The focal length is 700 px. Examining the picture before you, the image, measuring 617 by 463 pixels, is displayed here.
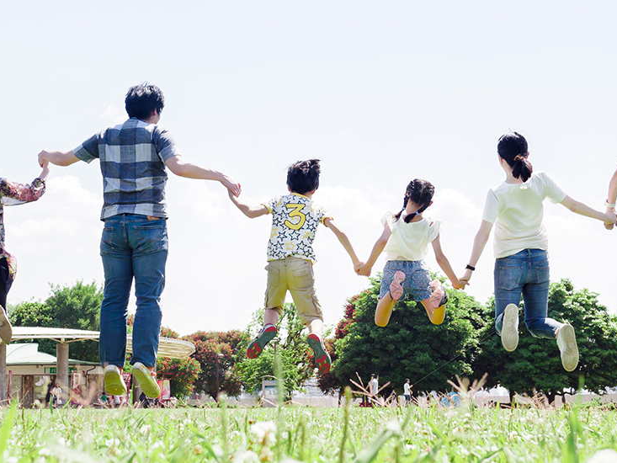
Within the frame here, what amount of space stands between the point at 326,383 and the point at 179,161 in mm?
45164

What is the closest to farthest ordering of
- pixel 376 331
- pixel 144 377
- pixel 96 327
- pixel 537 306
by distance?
1. pixel 144 377
2. pixel 537 306
3. pixel 376 331
4. pixel 96 327

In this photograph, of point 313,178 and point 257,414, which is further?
point 313,178

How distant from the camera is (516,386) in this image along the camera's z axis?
42.6 m

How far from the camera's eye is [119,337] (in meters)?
5.97

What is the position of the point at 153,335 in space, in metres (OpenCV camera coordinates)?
(-1.28, 0.86, 5.79)

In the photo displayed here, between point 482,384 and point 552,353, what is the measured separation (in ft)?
144

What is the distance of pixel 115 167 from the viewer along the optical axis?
6073 mm

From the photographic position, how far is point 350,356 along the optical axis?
1713 inches

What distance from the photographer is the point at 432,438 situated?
8.35 ft

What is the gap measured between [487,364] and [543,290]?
39943mm

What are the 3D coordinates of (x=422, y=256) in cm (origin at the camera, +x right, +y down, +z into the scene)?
(138, 30, 843)

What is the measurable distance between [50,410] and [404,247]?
5.33 m

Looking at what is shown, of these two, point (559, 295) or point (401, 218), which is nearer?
point (401, 218)

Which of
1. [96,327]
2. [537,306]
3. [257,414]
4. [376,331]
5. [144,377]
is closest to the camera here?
[257,414]

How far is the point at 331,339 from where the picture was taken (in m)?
52.4

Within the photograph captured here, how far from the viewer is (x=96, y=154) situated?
6483 millimetres

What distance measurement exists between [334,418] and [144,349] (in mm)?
2638

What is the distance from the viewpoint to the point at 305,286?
7878 mm

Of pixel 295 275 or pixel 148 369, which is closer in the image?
pixel 148 369

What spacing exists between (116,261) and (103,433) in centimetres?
337

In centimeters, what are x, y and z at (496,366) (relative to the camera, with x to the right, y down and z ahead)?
(1211, 871, 4467)

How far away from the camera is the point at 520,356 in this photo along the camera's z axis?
4301 cm
